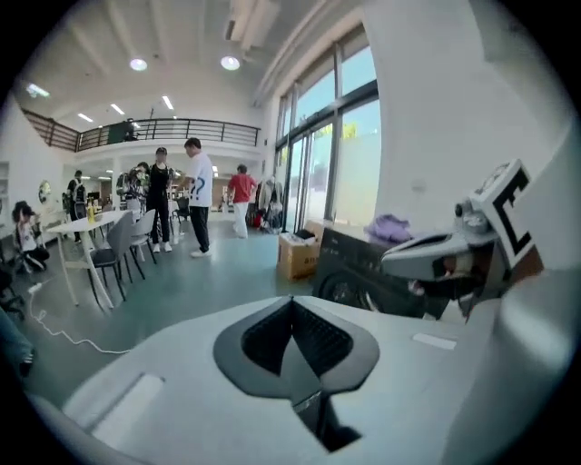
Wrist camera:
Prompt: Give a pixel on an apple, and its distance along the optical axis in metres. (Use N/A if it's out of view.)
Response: N/A

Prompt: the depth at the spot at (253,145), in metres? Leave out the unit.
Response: 4.67

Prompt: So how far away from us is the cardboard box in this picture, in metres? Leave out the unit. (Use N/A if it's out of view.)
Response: 1.56

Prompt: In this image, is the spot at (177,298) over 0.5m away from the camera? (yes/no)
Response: Yes

